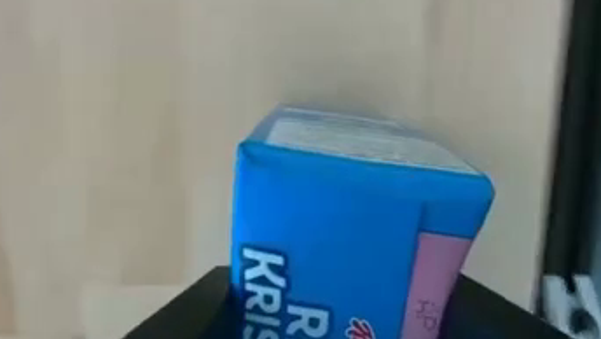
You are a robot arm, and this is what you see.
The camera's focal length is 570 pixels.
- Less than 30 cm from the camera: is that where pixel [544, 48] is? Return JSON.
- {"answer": true}
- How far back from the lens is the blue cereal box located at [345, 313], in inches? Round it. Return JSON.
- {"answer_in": 4}
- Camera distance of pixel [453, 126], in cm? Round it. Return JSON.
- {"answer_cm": 22}
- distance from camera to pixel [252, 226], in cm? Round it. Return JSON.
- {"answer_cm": 9}
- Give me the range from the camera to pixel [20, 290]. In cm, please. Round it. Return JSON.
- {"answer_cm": 22}
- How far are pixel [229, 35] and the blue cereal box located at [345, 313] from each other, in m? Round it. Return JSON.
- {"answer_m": 0.15}
